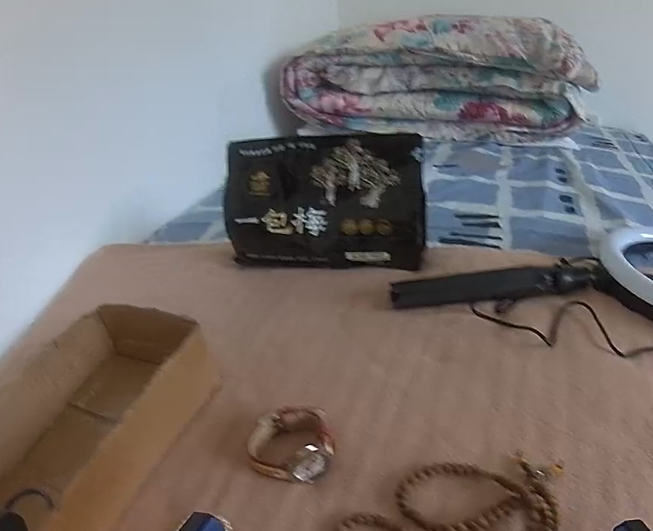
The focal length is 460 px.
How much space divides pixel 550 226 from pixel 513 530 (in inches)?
18.91

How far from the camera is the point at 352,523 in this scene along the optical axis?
0.25 metres

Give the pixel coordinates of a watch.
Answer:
(293, 443)

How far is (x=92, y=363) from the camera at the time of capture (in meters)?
0.44

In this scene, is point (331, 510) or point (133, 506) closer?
point (331, 510)

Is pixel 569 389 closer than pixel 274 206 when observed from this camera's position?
Yes

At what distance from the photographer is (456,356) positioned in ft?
1.23

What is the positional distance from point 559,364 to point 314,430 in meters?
0.21

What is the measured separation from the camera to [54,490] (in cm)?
30.6

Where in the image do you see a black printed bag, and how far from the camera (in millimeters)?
(327, 200), 522 millimeters

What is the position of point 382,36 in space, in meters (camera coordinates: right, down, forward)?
(0.105, -0.555, 0.999)

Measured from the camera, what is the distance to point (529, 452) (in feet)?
0.89

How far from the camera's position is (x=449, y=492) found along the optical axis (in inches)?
10.13

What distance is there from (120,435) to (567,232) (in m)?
0.59

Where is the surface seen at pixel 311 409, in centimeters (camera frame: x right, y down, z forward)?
(-1.2, 10.4, 32.4)

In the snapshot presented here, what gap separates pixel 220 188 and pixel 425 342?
73.0cm

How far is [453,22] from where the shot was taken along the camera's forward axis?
0.95 m

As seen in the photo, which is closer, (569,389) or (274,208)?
(569,389)

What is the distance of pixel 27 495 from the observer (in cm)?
30.4

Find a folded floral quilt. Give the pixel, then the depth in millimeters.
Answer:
(439, 73), 1009 millimeters
